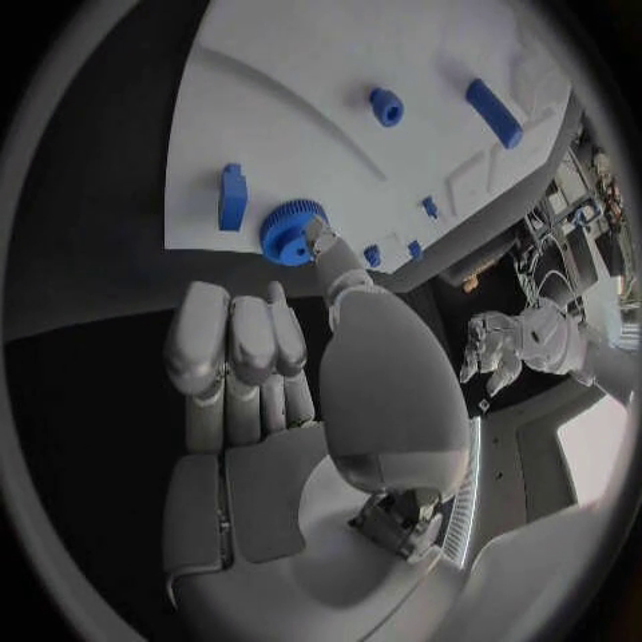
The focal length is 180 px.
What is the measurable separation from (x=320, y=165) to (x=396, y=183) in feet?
0.26

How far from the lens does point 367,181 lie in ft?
0.41

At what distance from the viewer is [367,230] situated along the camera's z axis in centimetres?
19.3

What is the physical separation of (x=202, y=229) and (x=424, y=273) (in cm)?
61.8

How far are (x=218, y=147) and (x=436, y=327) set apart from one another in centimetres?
256.9

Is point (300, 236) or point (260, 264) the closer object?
point (300, 236)

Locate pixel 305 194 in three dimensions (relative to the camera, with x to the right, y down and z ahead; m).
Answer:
(-0.008, -0.075, 0.121)

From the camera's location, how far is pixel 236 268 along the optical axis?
0.18 m

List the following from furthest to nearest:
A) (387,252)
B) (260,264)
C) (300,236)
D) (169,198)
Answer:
(387,252)
(260,264)
(300,236)
(169,198)

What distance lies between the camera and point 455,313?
224.6 centimetres

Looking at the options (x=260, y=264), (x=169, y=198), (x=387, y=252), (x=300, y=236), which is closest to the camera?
(x=169, y=198)

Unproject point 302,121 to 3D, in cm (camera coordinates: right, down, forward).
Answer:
(-0.7, -8.3, 7.2)

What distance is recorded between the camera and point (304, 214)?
0.397 ft

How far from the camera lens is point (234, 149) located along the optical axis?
0.07 metres

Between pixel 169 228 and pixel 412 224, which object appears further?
pixel 412 224

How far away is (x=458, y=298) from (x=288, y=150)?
3.02 meters

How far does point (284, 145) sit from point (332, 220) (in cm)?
8.3

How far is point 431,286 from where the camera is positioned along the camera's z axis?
8.135 ft

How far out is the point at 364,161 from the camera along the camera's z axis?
0.348 ft

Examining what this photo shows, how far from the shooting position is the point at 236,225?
0.09m

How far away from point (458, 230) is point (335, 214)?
32.0 centimetres

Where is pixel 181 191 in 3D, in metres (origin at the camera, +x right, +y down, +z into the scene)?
(-0.080, -0.061, 0.079)

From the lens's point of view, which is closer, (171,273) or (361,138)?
(361,138)
